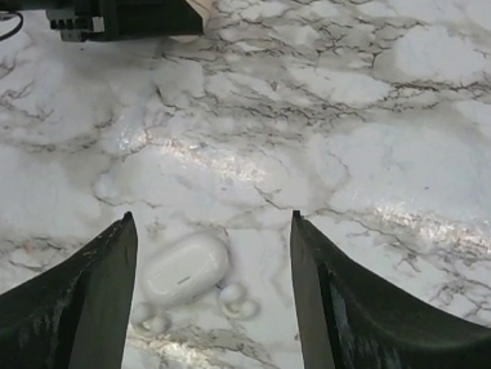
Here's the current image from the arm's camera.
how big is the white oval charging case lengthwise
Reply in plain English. My estimate is 0.066 m.
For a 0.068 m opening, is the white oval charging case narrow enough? Yes
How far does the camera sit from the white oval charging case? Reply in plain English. Depth: 0.353 m.
